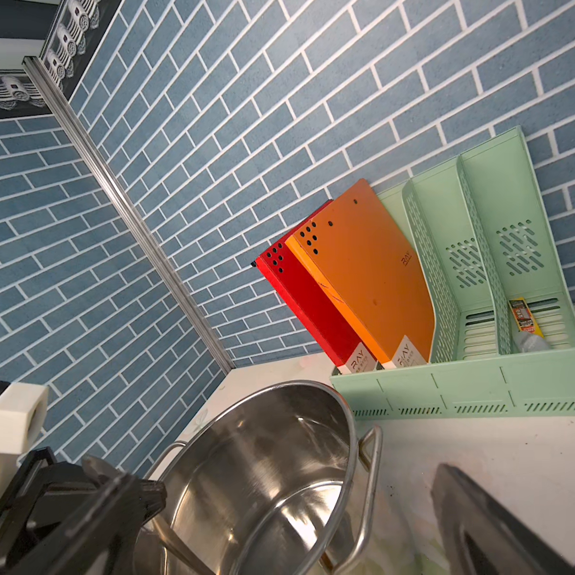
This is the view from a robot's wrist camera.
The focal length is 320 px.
Prompt: Which side of the fingers is the handle at (x=374, y=436) on, and how far over? No need to be exact. Say it as you would aloud.
Response: Eight centimetres to the right

Prompt: Guess how far the handle at (x=374, y=436) is from the lens. No need to be exact. Say it as you would aloud.
Response: Twenty-eight centimetres

